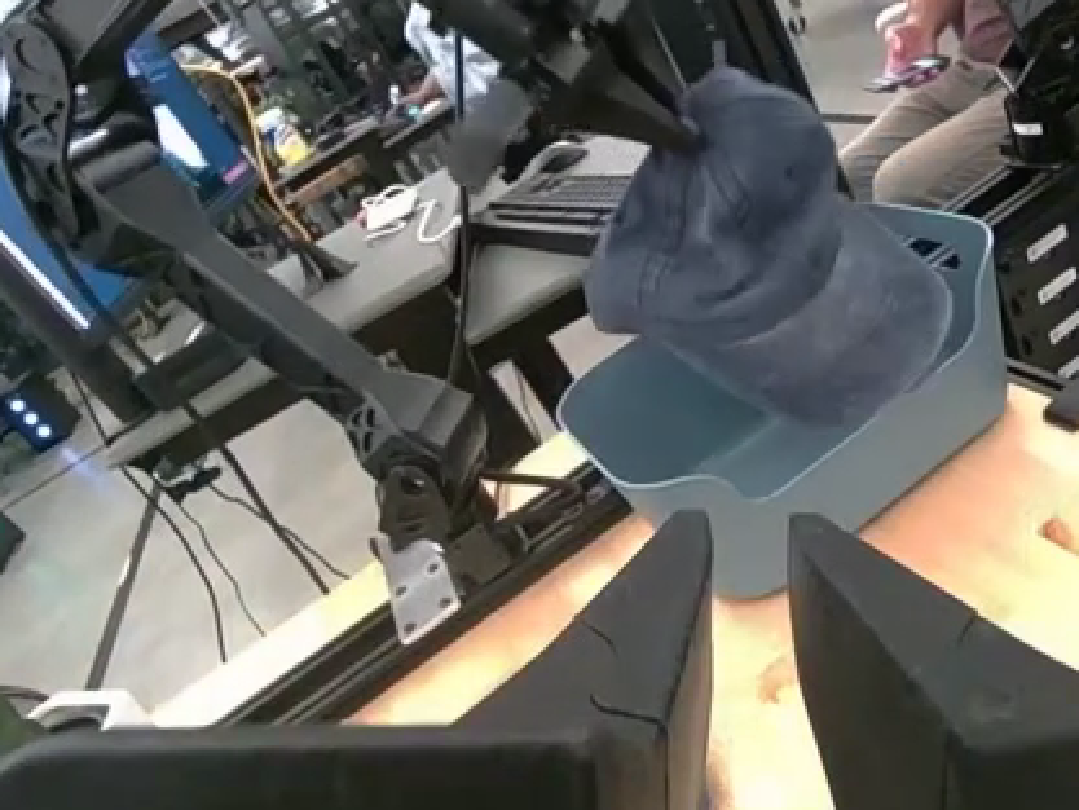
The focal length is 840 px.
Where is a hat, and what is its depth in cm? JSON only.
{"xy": [751, 270], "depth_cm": 45.0}
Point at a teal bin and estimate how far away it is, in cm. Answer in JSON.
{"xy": [694, 451], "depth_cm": 62.6}
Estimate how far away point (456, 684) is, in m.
0.58
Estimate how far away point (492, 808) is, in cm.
3.5
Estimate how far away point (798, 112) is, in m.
0.44
